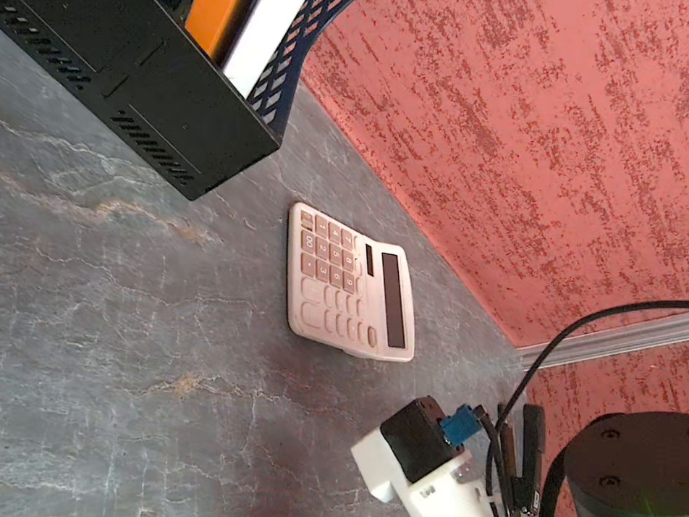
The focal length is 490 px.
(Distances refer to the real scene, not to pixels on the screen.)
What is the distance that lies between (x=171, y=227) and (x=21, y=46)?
126mm

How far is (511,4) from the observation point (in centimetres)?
50.6

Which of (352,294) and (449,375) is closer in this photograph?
(352,294)

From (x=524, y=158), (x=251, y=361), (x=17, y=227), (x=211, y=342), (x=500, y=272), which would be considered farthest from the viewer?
(x=500, y=272)

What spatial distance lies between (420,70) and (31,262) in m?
0.45

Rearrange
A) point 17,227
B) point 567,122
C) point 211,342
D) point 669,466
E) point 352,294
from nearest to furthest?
1. point 669,466
2. point 17,227
3. point 211,342
4. point 352,294
5. point 567,122

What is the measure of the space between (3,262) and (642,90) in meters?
0.61

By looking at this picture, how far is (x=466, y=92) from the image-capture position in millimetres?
577

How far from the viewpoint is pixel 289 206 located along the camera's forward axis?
0.45 metres

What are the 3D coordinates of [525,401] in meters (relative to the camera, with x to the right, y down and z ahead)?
(0.343, 0.260, 0.953)

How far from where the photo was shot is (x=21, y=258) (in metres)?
0.24

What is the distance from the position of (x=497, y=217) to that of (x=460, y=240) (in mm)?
65

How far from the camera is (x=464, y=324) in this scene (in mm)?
746

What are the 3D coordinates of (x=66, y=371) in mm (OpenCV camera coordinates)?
(-145, 55, 239)

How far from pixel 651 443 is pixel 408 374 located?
1.195 feet

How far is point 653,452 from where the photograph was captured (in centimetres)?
19.1

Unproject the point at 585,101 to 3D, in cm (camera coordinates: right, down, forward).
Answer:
(26.2, -15.9, 57.5)

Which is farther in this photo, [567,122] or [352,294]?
[567,122]

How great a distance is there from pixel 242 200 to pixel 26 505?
0.823 feet

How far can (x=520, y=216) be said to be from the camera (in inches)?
28.11

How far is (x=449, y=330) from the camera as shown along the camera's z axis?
0.69m

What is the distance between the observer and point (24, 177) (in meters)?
0.25

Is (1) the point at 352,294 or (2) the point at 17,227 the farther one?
(1) the point at 352,294
